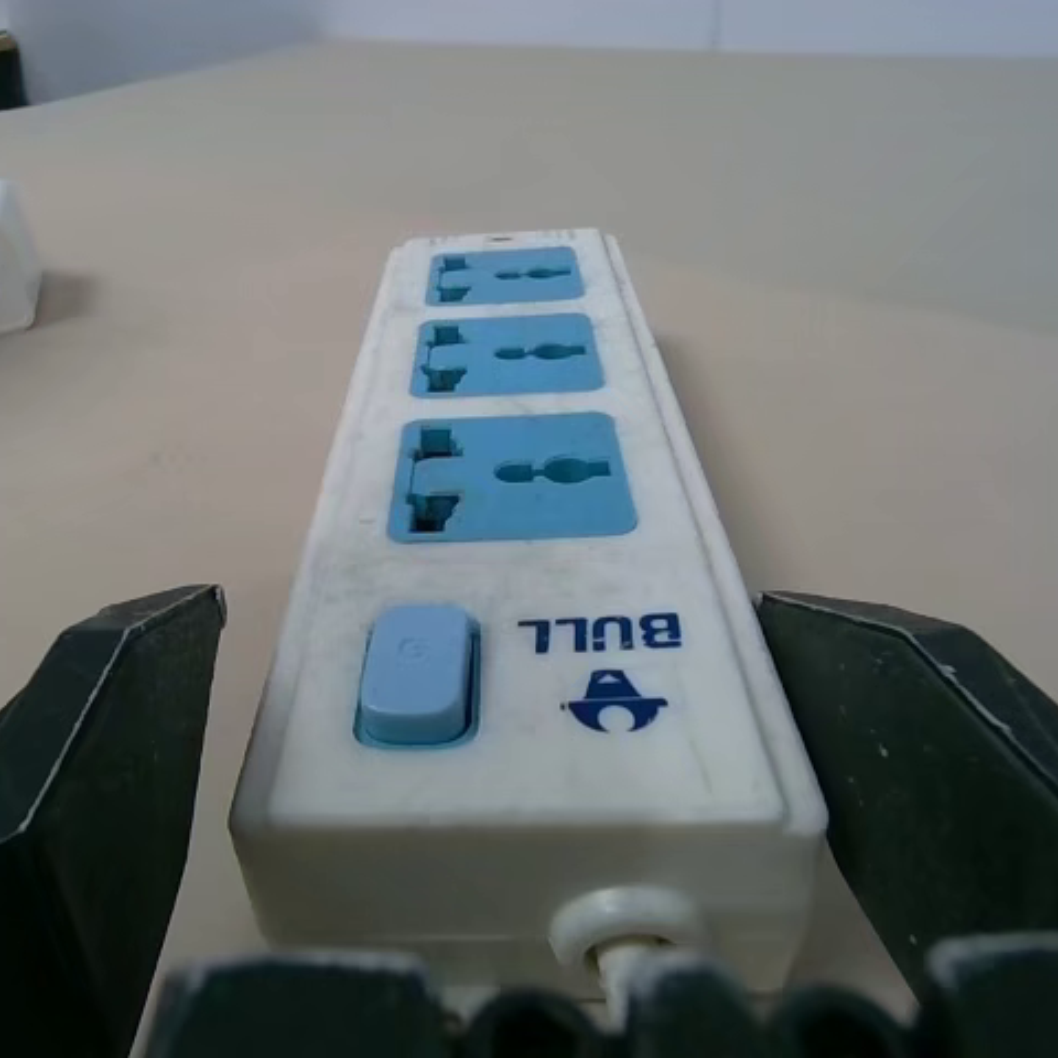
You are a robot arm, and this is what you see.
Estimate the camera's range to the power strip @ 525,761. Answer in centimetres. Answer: 8.3 cm
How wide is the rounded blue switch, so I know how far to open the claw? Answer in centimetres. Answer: 1.1 cm
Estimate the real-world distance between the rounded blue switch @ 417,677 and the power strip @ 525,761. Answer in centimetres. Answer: 1.4 cm
